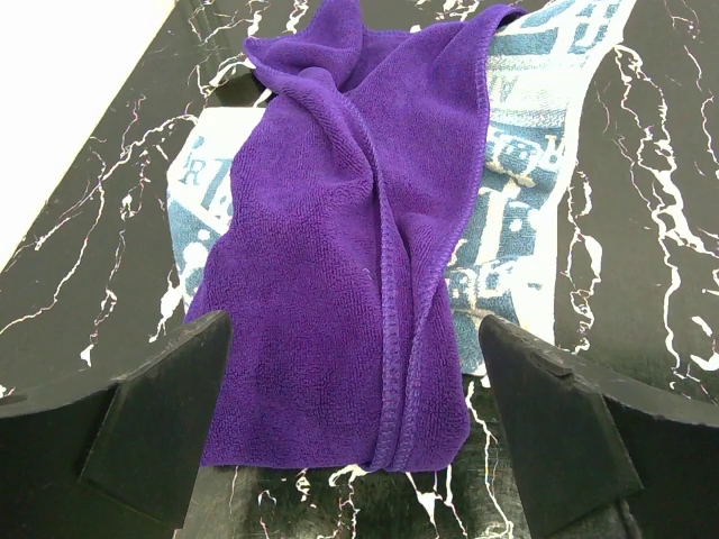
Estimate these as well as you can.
Q1. How far off is the surface at column 238, row 248 from whoever took this picture in cm? Just the number.
A1. 19.0

Q2. I'm wondering how far the surface at column 507, row 419 is from the surface at column 238, row 248. [cm] Just the number.
A2. 12.7

Q3. Looking at this photo, what's the depth of the surface at column 396, row 367 in cm? Just the number.
A3. 16.8

Q4. Give me the depth of the surface at column 507, row 419. [cm] Just the number.
A4. 12.7

Q5. Give me the range from the camera to the surface at column 384, row 444. [cm] Just the number.
A5. 16.9

